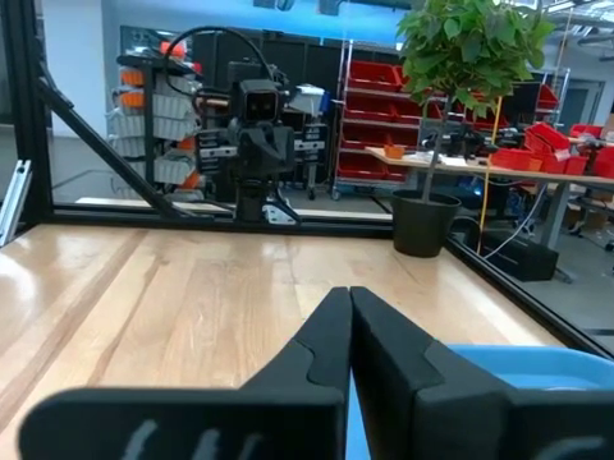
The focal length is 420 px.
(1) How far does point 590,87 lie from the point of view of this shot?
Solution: I'd say 479.9 cm.
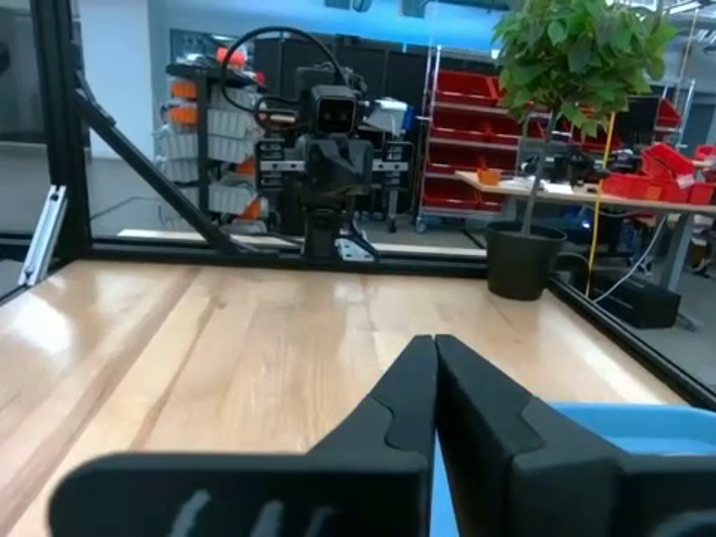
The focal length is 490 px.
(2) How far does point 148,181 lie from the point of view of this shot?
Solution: I'd say 69.0 cm.
